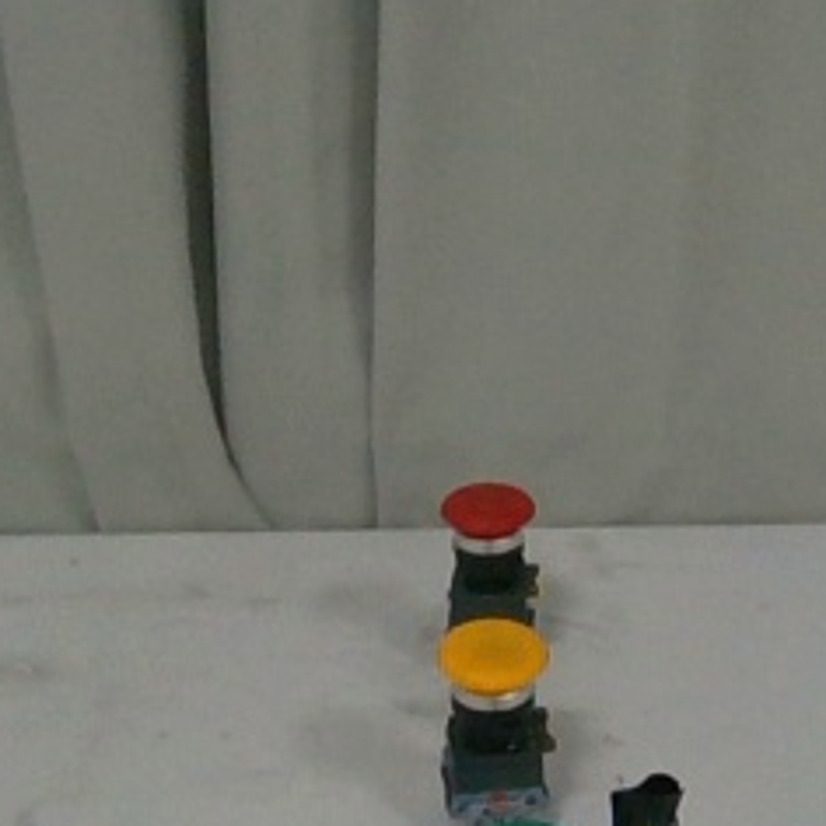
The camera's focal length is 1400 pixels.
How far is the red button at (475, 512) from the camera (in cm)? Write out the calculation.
True span ~ 3.7 cm
Edges: (442, 512), (533, 512)
Span in pixels = 533 - 442 = 91 px
Depth = focal length * true span / span in pixels = 1400 * 3.7 / 91 = 56.9 cm
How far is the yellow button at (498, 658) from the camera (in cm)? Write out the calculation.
True span ~ 3.7 cm
Edges: (439, 658), (547, 658)
Span in pixels = 547 - 439 = 108 px
Depth = focal length * true span / span in pixels = 1400 * 3.7 / 108 = 48.0 cm
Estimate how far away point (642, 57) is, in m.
0.555
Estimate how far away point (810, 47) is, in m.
0.554
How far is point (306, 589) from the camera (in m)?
0.661
